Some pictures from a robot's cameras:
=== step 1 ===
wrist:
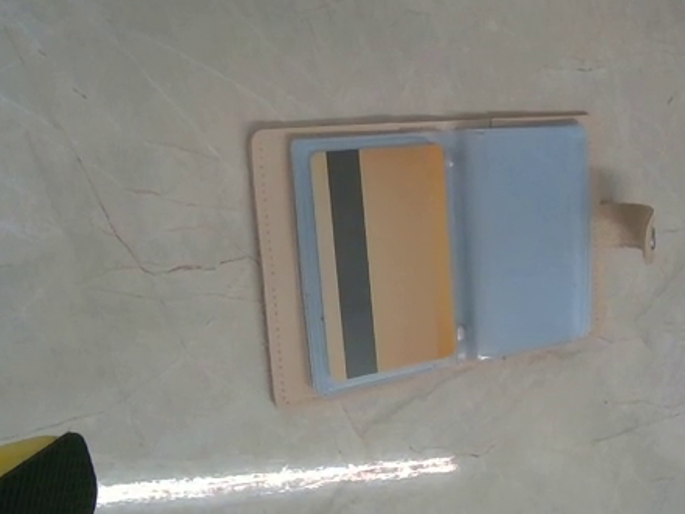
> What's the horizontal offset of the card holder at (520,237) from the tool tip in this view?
I'd say 5.6 cm right.
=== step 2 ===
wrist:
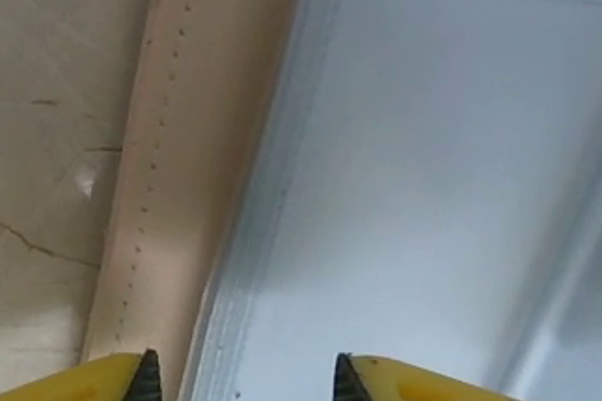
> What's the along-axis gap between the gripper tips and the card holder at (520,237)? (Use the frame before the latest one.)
About 16.5 cm.
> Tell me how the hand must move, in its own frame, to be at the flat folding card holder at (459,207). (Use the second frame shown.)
The move is 3.3 cm right, 1.0 cm up and 2.8 cm forward.
